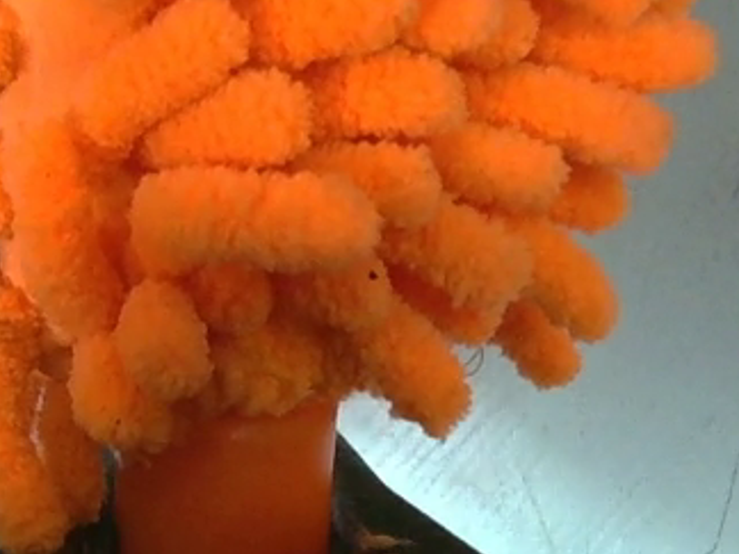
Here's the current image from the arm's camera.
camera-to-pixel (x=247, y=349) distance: 8.1 centimetres
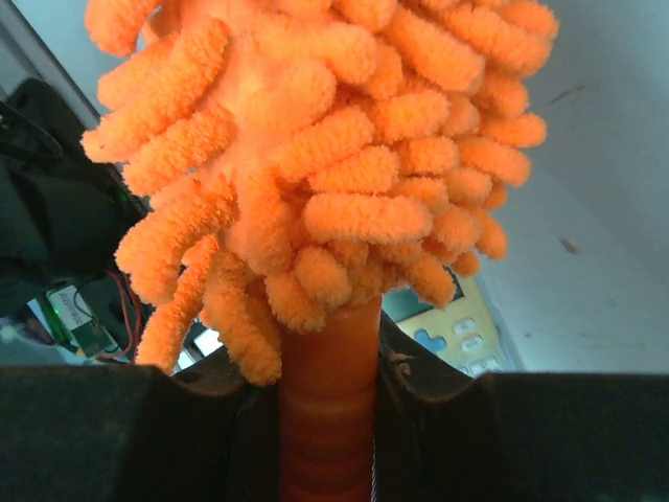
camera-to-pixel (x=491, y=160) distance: 8.4 centimetres
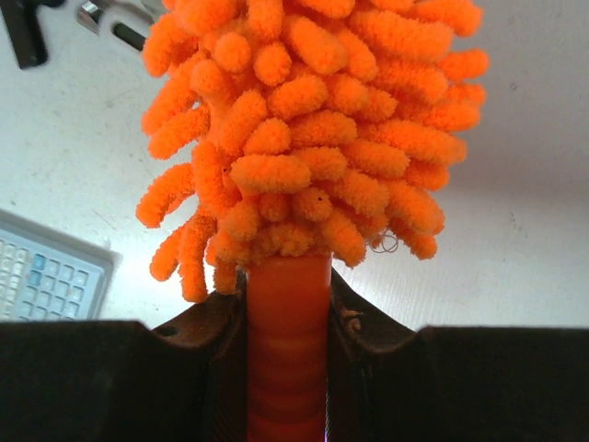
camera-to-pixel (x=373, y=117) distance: 8.2 centimetres
